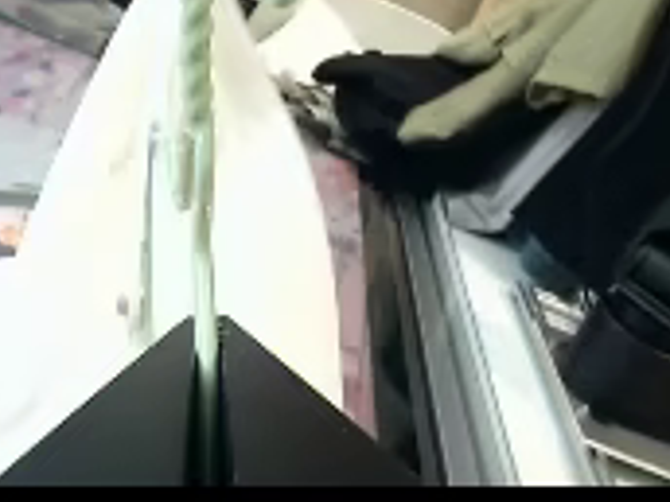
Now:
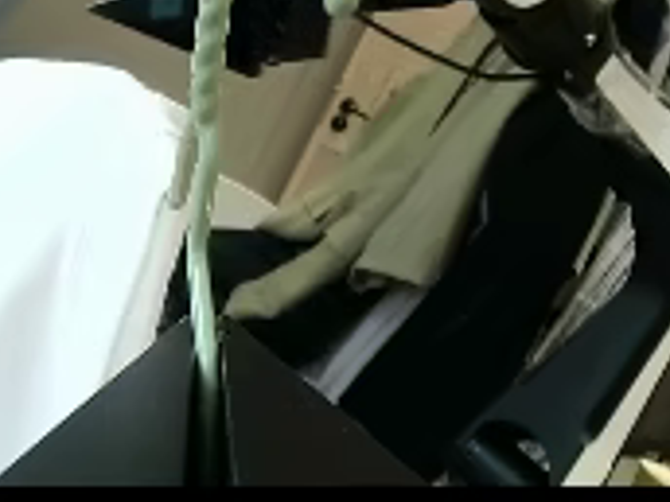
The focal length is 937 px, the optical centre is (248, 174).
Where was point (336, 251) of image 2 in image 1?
[515, 68]
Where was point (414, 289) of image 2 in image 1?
[596, 101]
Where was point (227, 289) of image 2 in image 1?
[402, 112]
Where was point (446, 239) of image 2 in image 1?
[629, 50]
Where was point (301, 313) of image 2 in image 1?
[478, 132]
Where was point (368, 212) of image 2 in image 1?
[548, 28]
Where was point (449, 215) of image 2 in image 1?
[634, 26]
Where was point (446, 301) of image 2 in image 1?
[627, 114]
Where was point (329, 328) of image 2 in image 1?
[506, 147]
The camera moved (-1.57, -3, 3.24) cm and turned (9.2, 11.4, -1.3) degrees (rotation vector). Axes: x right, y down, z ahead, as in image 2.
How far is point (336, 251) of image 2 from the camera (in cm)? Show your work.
Match in image 1: (515, 68)
Lens distortion: small
With the camera's turn undone = (515, 68) rotated by (-9.2, -11.4, 1.3) degrees = (321, 224)
Disparity in y = 224 - 251 = -27 px
Pixels from centre = 224 - 174 = 50 px
Depth = (focal length × move down - pixels from centre × move ahead) / disparity = (937 × (-3) - 50 × 3.24) / (-27) = (-2811 - 162) / (-27) = -2973 / (-27) = 110.1 cm
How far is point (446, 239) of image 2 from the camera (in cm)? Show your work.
Match in image 1: (629, 50)
Lens distortion: small
With the camera's turn undone = (629, 50) rotated by (-9.2, -11.4, 1.3) degrees = (424, 210)
Disparity in y = 210 - 239 = -29 px
Pixels from centre = 210 - 174 = 36 px
Depth = (focal length × move down - pixels from centre × move ahead) / disparity = (937 × (-3) - 36 × 3.24) / (-29) = (-2811 - 116.64) / (-29) = -2927.64 / (-29) = 101.0 cm
